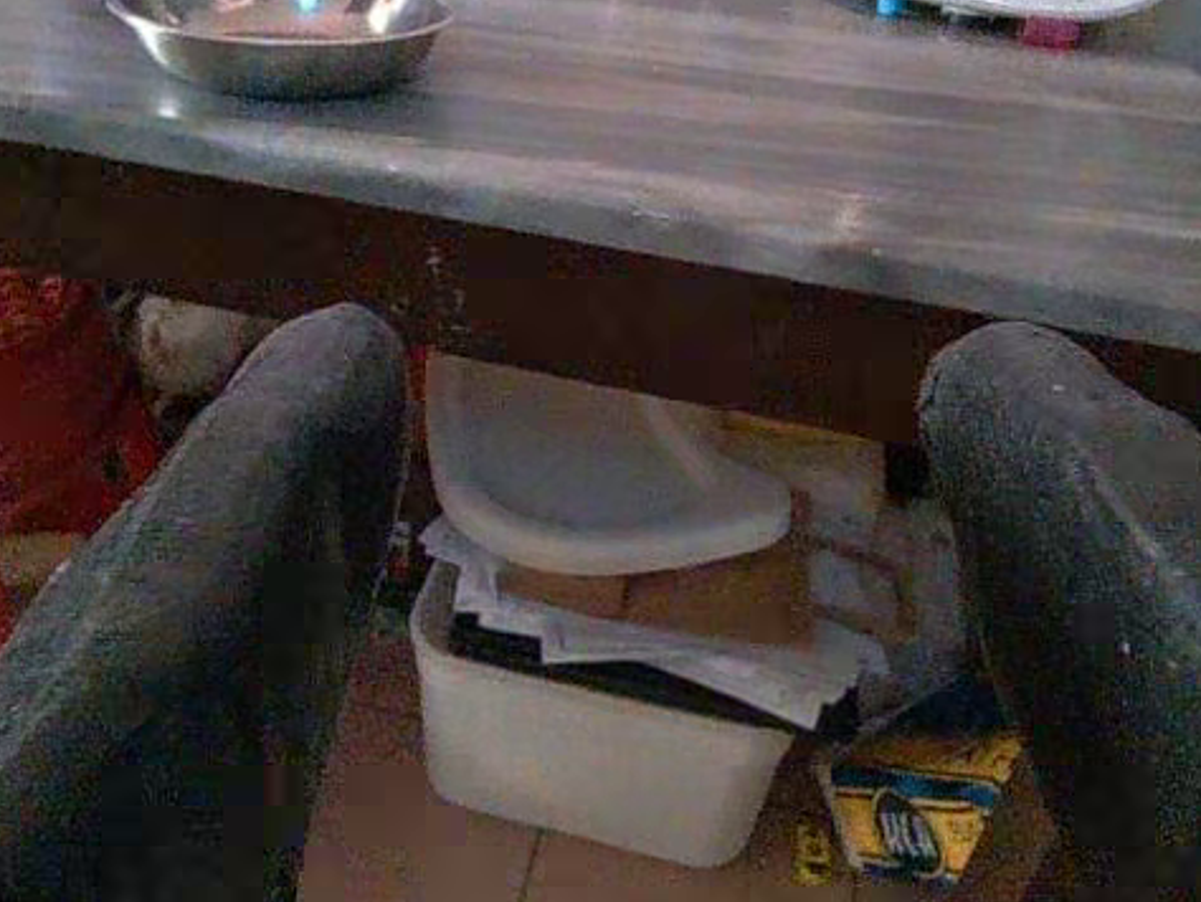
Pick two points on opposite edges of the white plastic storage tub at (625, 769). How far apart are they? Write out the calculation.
Actual size ≈ 31.7 cm
Edge pixels: (418, 667), (752, 832)
Apparent size = √((752 − 418)² + (832 − 667)²) = 373 px
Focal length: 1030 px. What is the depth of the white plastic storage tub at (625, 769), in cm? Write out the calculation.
Depth = focal length × actual size ÷ apparent size = 1030 × 31.7 ÷ 373 = 87.5 cm
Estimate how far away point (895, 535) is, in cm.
89.9
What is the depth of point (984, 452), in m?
0.087
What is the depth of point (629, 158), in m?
0.405
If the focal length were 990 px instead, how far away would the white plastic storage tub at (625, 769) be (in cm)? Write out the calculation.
Depth = focal length × actual size ÷ apparent size = 990 × 31.7 ÷ 373 = 84.1 cm
